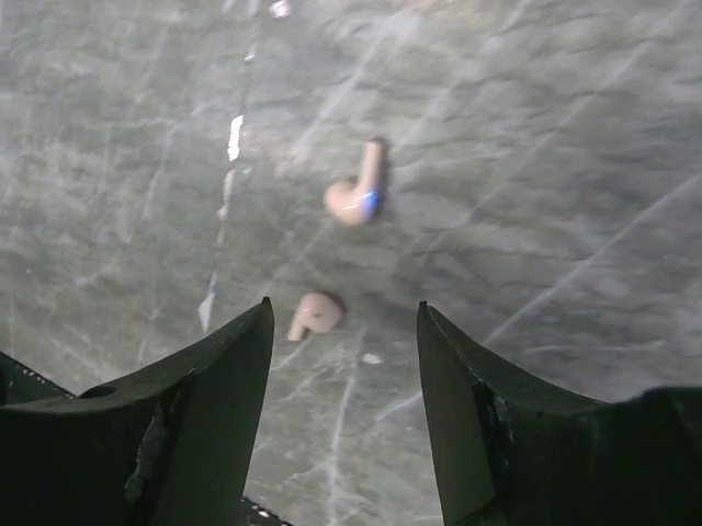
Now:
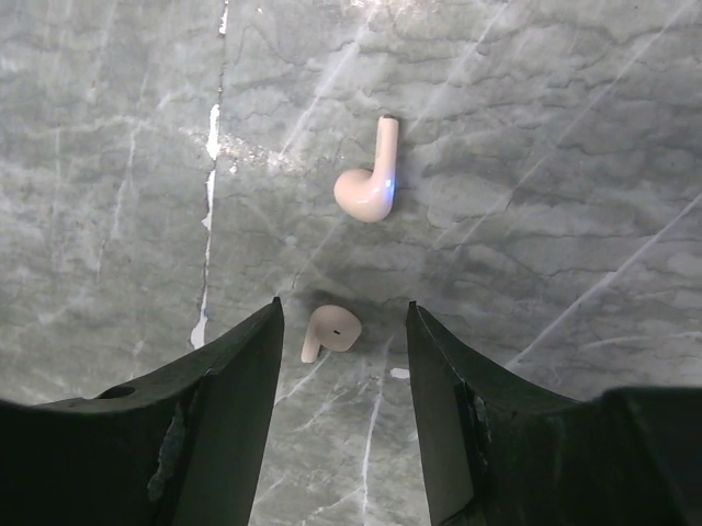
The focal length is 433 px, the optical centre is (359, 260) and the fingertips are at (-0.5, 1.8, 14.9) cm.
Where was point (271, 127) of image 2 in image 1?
[281, 140]
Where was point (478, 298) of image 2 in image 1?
[440, 300]
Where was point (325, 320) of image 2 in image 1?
[312, 305]
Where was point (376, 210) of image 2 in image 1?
[358, 217]
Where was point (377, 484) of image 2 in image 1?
[346, 458]
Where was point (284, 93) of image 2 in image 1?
[294, 113]
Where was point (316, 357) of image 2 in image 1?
[302, 337]
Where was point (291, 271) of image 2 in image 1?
[287, 260]
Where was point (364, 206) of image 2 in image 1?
[348, 212]
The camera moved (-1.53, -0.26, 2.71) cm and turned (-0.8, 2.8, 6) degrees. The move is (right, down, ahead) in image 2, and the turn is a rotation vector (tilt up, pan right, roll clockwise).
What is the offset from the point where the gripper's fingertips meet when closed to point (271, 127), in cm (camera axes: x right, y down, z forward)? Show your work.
Match in image 1: (281, 140)
Lens distortion: small
Corrected for the turn = (281, 140) rotated by (0.8, -2.8, -6) degrees = (246, 142)
Parallax in x = 246 − 271 = -25 px
Pixels from centre = 246 − 359 = -113 px
Depth = (focal length × move right − pixels from centre × move ahead) / parallax = (433 × (-1.53) − (-113) × 2.71) / (-25) = (-662.49 − (-306.23)) / (-25) = -356.26 / (-25) = 14.3 cm
Right of the camera = (x − centre x) × depth / focal length = (271 − 359) × 14.3 / 433 = -2.9 cm
Down from the camera = (y − centre y) × depth / focal length = (127 − 260) × 14.3 / 433 = -4.4 cm
From the fingertips = (right, down, depth) − fingertips = (-2.9, -4.4, 14.3) − (-0.5, 1.8, 14.9) = (-2.4, -6.2, -0.6) cm
Between the fingers? no
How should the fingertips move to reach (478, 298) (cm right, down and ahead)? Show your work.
Match in image 1: (440, 300)
Lens distortion: small
Corrected for the turn = (440, 300) rotated by (0.8, -2.8, -6) degrees = (422, 286)
Parallax in x = 422 − 478 = -56 px
Pixels from centre = 422 − 359 = 63 px
Depth = (focal length × move right − pixels from centre × move ahead) / parallax = (433 × (-1.53) − 63 × 2.71) / (-56) = (-662.49 − 170.73) / (-56) = -833.22 / (-56) = 14.9 cm
Right of the camera = (x − centre x) × depth / focal length = (478 − 359) × 14.9 / 433 = 4.1 cm
Down from the camera = (y − centre y) × depth / focal length = (298 − 260) × 14.9 / 433 = 1.3 cm
From the fingertips = (right, down, depth) − fingertips = (4.1, 1.3, 14.9) − (-0.5, 1.8, 14.9) = (4.6, -0.5, 0.0) cm
Between the fingers? maybe
